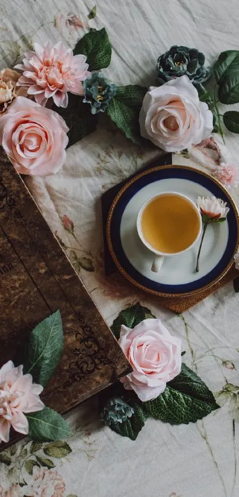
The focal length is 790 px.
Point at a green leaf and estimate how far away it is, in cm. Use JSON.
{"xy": [44, 349], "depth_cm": 85.1}
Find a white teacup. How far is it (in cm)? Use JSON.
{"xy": [151, 248], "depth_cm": 93.2}
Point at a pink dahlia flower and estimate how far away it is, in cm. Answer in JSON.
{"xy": [53, 73], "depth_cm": 95.0}
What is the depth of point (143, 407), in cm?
94.5
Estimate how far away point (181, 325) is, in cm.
97.5
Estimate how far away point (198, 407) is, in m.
0.95
